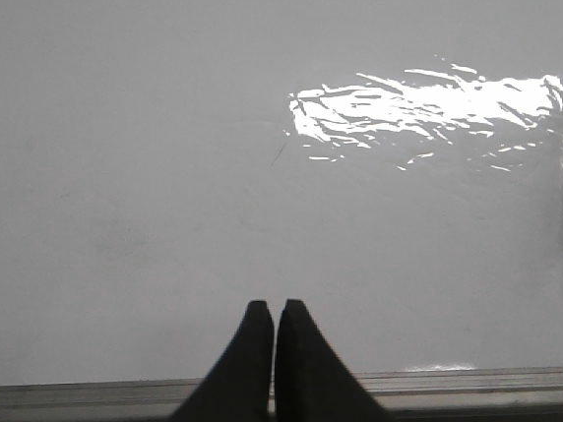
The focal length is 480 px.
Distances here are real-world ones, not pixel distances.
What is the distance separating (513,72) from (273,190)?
0.555 ft

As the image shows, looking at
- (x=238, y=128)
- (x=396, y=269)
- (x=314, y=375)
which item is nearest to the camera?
(x=314, y=375)

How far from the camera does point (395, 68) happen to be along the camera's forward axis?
0.310 metres

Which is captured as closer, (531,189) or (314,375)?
(314,375)

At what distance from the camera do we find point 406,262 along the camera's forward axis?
277 millimetres

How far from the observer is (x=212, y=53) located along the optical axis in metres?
0.314

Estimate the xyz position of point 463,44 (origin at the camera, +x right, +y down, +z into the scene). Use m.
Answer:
(0.117, -0.107, 0.314)

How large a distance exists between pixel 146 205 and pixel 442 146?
0.181 m

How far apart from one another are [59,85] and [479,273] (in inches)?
10.91

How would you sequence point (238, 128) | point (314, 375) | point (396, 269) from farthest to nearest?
point (238, 128) → point (396, 269) → point (314, 375)

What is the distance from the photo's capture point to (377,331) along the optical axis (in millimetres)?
268

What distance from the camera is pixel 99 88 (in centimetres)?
30.5

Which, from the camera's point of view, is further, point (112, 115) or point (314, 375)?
point (112, 115)

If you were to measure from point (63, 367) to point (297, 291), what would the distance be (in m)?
0.131

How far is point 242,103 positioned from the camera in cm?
30.3

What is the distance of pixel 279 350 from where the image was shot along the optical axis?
0.096 metres

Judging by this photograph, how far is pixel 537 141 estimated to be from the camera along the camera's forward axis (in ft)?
0.965

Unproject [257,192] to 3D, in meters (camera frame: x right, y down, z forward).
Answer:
(-0.014, -0.011, 0.288)

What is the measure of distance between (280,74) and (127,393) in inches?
8.13

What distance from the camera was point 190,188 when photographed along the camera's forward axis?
28.8cm

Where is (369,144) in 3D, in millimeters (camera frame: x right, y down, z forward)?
(54, -41, 295)

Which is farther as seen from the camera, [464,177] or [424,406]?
[464,177]

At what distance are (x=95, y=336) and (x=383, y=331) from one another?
0.158 m
